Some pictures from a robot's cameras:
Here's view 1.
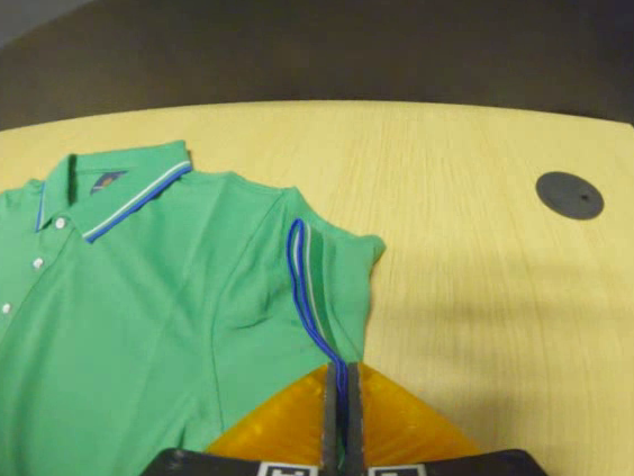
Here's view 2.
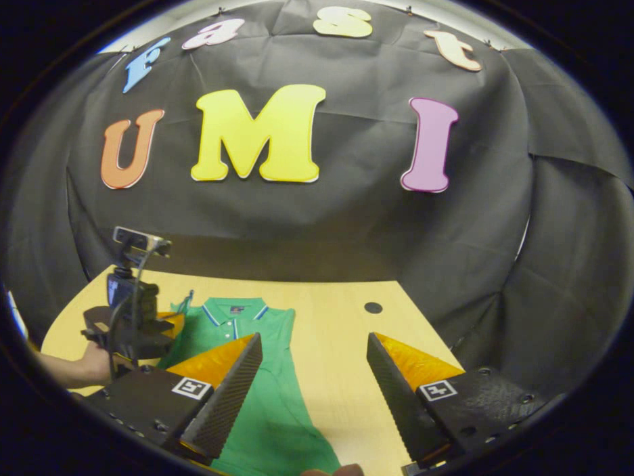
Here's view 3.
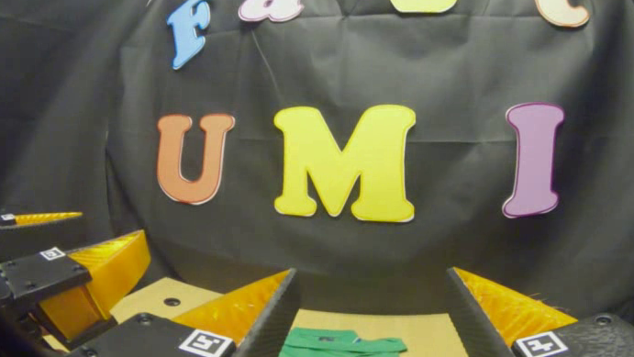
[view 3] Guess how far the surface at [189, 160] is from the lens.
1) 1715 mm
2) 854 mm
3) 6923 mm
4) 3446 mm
2

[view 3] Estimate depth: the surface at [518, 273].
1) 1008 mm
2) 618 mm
2

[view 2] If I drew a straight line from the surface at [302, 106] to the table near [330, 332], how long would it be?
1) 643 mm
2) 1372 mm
1

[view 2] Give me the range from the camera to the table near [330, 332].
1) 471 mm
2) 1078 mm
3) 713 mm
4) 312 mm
1

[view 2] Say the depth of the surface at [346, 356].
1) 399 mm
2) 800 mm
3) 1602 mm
1

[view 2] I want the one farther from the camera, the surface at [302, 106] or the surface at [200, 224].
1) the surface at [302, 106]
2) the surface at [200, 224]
2

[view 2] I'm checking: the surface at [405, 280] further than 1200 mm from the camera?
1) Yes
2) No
2

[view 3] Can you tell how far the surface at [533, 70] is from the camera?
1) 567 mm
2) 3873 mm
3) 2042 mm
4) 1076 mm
1

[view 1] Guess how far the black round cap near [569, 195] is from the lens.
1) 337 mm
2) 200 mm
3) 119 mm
2

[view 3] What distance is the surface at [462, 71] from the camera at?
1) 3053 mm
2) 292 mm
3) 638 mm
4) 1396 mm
3

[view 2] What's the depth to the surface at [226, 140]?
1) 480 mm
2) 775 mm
1

